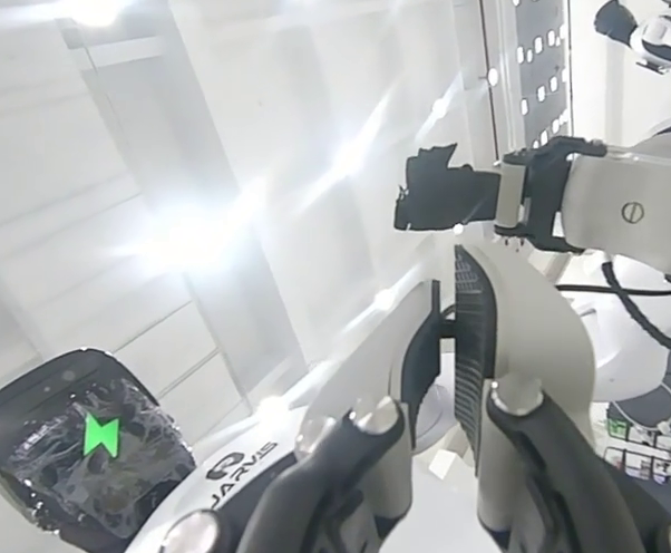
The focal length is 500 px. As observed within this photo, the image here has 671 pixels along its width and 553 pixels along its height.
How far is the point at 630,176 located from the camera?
17.4 cm

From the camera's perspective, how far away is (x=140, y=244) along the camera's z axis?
4.662 meters

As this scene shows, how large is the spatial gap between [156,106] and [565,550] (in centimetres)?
510.2

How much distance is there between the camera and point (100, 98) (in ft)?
14.626

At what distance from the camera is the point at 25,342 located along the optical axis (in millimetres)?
4184

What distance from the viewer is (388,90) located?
6.084 metres

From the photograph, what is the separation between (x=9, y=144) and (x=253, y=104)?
192.9 cm

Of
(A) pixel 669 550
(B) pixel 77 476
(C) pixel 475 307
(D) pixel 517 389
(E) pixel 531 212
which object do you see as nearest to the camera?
(A) pixel 669 550

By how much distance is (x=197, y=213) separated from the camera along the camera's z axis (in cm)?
505.6

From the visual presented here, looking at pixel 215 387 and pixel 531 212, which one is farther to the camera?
pixel 215 387

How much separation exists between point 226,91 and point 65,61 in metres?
1.206

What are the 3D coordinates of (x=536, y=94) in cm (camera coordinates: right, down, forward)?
(315.8, -283.0, 718.2)

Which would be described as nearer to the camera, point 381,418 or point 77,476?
point 381,418

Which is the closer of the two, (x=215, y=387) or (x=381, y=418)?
(x=381, y=418)

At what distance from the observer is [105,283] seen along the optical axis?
4528mm

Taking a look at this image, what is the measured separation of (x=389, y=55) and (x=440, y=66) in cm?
95.6

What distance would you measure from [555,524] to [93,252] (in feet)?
15.610

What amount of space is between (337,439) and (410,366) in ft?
0.080

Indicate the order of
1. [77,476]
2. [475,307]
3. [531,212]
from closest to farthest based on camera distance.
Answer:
[475,307], [531,212], [77,476]

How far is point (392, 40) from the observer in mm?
6040

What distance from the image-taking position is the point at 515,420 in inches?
3.16

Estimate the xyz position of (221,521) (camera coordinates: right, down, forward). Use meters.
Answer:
(-0.016, 0.036, 0.079)

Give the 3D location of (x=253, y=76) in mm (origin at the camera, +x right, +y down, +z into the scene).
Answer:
(-703, -1927, 5066)
